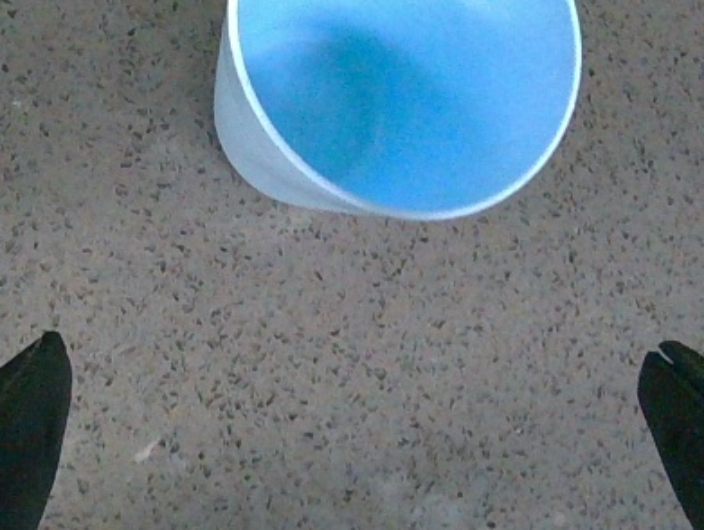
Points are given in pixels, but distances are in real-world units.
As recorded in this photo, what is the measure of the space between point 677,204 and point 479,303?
0.284 feet

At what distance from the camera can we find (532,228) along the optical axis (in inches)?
9.54

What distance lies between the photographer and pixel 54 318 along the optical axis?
0.191 m

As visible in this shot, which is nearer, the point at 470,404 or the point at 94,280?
the point at 94,280

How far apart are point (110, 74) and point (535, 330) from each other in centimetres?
15.5

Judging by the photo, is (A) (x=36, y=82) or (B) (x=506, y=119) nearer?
(B) (x=506, y=119)

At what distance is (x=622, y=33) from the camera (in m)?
0.259

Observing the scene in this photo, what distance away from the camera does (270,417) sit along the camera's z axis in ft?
0.689

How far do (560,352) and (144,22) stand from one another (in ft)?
0.548

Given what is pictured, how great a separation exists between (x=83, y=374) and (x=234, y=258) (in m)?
0.053

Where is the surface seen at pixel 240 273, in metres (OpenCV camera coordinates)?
(-0.033, 0.002, 0.209)

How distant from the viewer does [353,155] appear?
220 mm

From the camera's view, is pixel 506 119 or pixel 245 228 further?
pixel 245 228

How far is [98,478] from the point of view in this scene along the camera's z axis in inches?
7.58

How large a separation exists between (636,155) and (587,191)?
0.082 feet

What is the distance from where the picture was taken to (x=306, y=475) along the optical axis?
0.213m

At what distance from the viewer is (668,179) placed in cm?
26.2

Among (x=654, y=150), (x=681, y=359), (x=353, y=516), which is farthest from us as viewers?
(x=654, y=150)

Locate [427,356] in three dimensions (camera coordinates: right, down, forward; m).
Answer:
(0.023, 0.028, 0.227)

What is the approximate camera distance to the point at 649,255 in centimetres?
25.7

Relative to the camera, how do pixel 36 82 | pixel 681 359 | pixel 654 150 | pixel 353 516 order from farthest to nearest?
pixel 654 150 > pixel 353 516 > pixel 36 82 > pixel 681 359

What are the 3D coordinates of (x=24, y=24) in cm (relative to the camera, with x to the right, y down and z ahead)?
(-9.3, -6.8, 19.1)

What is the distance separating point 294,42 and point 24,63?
7.9 cm
